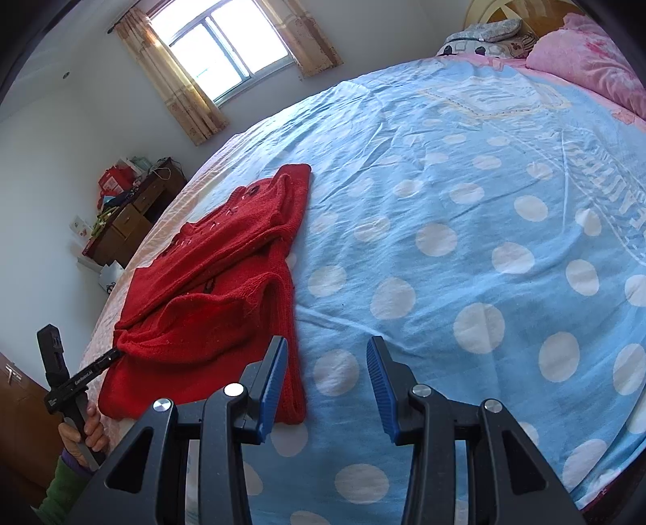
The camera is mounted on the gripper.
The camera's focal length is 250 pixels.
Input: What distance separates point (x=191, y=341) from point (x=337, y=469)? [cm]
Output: Roughly 15.4 cm.
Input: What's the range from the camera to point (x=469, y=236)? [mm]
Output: 154 mm.
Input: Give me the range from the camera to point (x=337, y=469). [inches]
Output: I'd say 4.5 in.
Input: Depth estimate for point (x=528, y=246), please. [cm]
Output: Close to 12.7 cm.
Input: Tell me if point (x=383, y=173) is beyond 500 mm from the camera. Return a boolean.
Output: False
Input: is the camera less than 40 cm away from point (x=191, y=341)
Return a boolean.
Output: True
